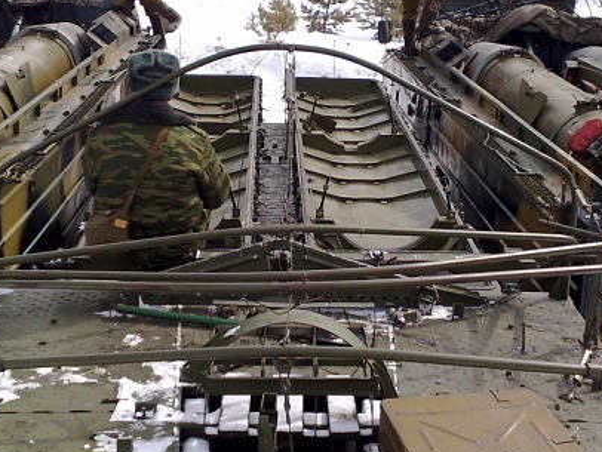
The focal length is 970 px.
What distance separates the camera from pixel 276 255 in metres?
4.15

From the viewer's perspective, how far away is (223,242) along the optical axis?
5.70 metres

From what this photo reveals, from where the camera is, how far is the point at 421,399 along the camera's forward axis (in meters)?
3.28

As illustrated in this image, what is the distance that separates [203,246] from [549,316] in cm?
197

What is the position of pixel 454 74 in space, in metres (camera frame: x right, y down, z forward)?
(1.32, -1.30, 8.28)

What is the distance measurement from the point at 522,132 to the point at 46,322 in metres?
3.60

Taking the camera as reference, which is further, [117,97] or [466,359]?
[117,97]

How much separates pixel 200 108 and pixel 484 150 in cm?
349

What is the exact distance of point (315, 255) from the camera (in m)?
4.21

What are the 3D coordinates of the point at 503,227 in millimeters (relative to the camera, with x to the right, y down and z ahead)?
(1339, 8, 6419)

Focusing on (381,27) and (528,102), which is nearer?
(528,102)

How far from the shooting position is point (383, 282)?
10.8ft

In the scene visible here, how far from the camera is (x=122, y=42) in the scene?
32.0 ft

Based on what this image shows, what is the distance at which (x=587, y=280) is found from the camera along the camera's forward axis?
4.70 m

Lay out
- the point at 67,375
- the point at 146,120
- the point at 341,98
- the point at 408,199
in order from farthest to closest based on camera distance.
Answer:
the point at 341,98, the point at 408,199, the point at 146,120, the point at 67,375

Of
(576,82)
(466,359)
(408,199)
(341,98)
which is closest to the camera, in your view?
(466,359)

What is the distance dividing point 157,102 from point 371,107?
4.90m

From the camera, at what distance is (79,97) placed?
7.45 metres

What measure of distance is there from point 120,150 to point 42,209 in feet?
5.87

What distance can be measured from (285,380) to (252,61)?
476 inches

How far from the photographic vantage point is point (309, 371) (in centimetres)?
363

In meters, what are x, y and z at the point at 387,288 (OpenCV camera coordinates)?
(0.38, 0.27, 4.23)

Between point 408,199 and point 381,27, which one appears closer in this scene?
point 408,199
